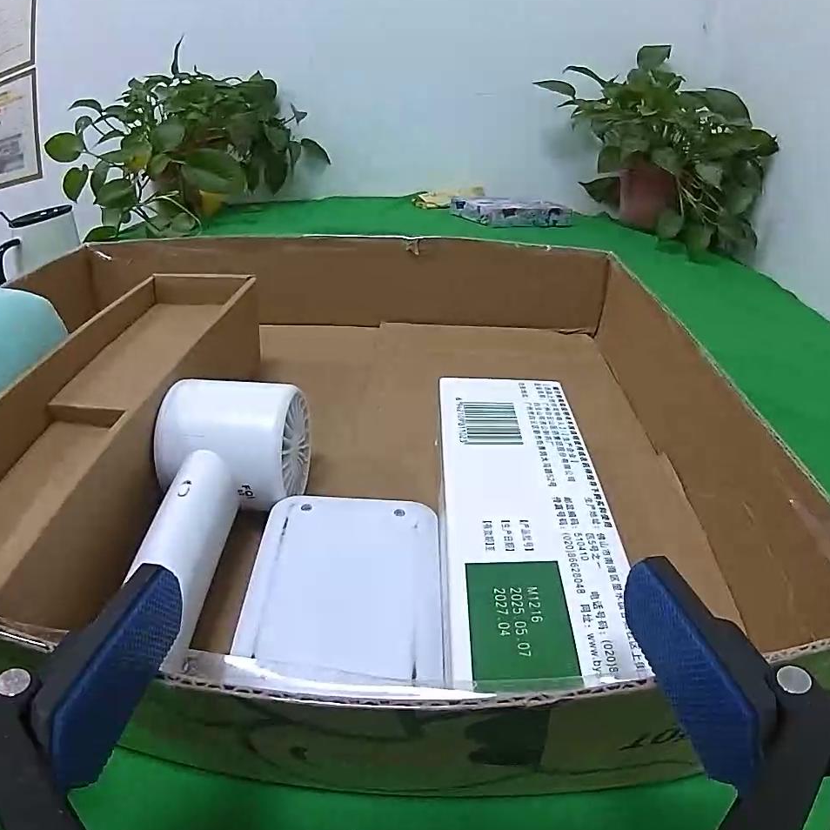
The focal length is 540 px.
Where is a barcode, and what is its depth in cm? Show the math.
Pixel: (484, 424)
Edges: (458, 423), (518, 423)
Span in pixels = 518 − 458 = 60 px
Physical span ≈ 2.9 cm
Distance = focal length × physical span ÷ span in pixels = 540 × 2.9 ÷ 60 = 26.1 cm
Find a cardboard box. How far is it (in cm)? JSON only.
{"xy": [363, 322], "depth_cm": 42.9}
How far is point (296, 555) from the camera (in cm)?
18.0
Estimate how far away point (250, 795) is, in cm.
12.9
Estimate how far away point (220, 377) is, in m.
0.280
